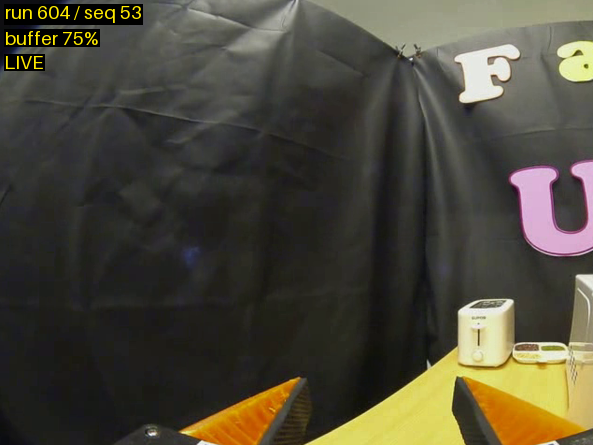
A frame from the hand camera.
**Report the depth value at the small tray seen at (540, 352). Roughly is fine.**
roughly 49 centimeters

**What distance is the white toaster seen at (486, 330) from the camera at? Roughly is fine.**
roughly 52 centimeters

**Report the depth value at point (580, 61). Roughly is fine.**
roughly 51 centimeters

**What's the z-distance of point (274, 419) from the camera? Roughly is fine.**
roughly 9 centimeters

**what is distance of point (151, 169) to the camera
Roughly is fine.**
roughly 45 centimeters

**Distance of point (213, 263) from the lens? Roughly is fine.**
roughly 48 centimeters

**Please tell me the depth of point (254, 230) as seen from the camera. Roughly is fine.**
roughly 54 centimeters

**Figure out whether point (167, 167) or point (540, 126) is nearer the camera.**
point (167, 167)

